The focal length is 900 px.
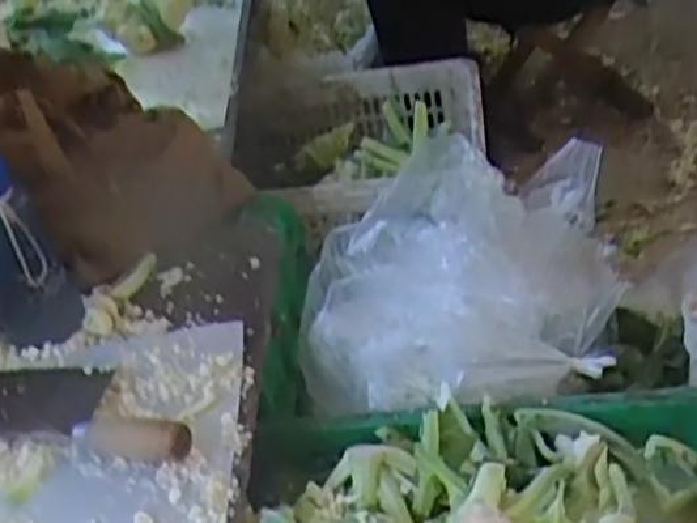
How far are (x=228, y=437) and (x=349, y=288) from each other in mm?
168

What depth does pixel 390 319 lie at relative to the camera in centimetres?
76.2

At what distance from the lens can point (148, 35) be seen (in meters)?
1.058

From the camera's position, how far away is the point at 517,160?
1162 millimetres

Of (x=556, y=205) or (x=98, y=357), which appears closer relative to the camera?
(x=98, y=357)

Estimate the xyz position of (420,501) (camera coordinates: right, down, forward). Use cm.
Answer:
(5.1, 17.0, 63.9)

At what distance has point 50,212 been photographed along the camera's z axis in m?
0.757

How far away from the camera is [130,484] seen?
25.50 inches

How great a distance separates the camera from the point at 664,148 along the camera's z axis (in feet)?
3.529

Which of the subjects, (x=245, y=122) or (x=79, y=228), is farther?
(x=245, y=122)

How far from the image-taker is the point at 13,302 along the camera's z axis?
728 millimetres

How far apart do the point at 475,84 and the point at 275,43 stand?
1.070 ft

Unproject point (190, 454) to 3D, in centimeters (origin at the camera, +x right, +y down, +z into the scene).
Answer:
(-11.5, 14.0, 65.5)

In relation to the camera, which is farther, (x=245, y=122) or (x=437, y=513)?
(x=245, y=122)

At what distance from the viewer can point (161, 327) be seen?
75.9 centimetres

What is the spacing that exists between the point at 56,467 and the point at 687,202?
78.5cm

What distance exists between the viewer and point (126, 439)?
0.654m

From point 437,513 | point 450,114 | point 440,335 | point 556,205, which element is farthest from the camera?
point 450,114

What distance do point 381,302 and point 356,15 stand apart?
47.3 cm

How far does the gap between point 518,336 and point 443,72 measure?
0.358 m

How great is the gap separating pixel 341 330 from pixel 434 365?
0.085 metres

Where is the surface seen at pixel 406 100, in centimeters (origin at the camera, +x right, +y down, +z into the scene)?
(6.5, -18.1, 101.4)

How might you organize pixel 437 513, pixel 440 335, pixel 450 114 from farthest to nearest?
pixel 450 114 > pixel 440 335 > pixel 437 513
